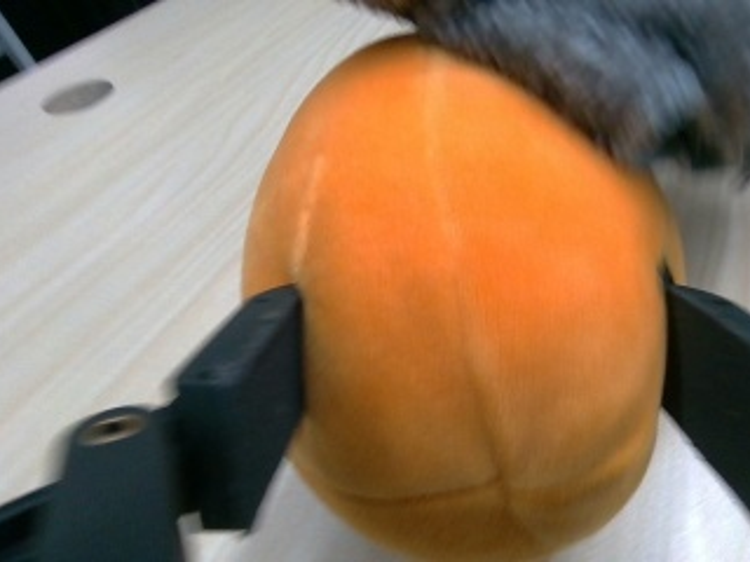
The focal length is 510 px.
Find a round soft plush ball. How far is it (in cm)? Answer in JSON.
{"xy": [469, 340], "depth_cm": 7.8}
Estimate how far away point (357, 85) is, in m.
0.094
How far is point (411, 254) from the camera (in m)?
0.079
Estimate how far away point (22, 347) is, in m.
0.219
